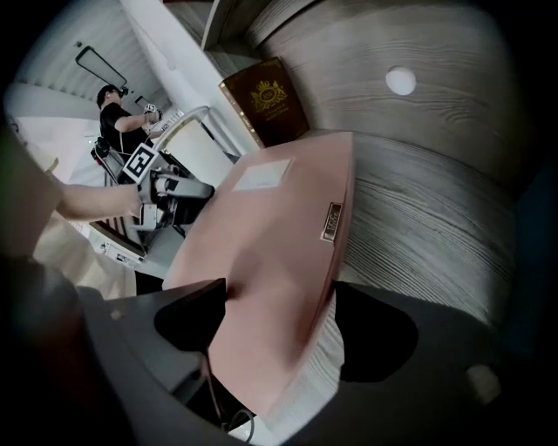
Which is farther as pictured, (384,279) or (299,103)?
(299,103)

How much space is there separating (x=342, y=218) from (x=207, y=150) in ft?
3.180

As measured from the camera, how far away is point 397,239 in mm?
117

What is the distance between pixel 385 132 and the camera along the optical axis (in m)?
0.192

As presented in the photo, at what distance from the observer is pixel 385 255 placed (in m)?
0.116

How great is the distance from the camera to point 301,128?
33.5cm

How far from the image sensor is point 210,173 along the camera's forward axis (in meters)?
0.854

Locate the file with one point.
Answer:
[270, 218]

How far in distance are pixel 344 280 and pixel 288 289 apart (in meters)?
0.076

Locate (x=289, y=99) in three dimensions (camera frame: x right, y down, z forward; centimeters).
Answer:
(2.7, -31.3, 27.1)

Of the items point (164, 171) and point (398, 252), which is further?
point (164, 171)

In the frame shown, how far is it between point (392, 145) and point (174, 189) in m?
0.397

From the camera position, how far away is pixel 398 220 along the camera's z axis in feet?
0.412

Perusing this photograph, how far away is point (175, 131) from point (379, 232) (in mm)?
1014

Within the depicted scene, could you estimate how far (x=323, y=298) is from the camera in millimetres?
72

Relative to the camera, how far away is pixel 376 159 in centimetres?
18.5

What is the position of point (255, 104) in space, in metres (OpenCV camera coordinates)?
(-0.055, -0.269, 0.245)
